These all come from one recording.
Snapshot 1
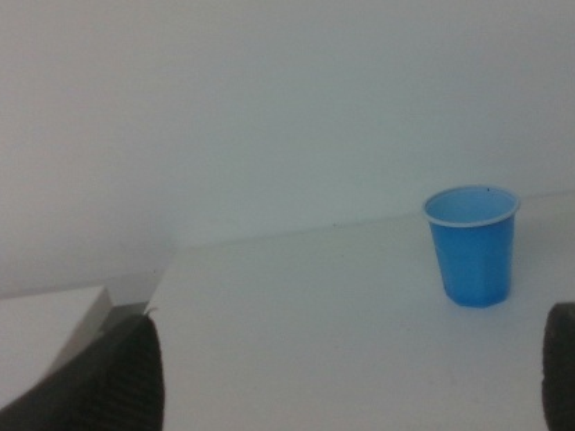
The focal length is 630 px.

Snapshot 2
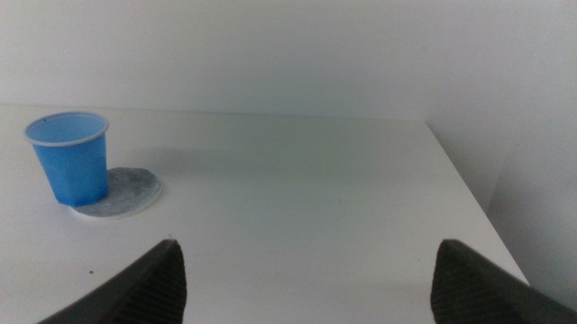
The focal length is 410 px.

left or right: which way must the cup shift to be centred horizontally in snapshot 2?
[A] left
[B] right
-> B
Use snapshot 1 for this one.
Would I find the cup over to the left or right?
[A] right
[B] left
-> A
